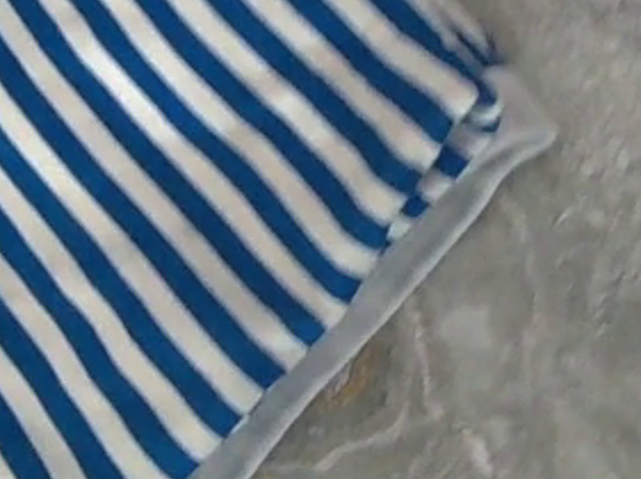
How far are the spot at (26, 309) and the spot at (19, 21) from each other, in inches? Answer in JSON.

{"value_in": 2.3}

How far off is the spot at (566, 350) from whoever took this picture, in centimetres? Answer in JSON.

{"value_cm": 15.3}

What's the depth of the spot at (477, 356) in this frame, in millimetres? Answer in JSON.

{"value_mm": 158}

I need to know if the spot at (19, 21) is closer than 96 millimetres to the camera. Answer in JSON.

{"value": false}

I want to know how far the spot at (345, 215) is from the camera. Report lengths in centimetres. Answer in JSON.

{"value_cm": 15.8}

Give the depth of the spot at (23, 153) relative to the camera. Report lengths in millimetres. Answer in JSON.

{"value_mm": 177}

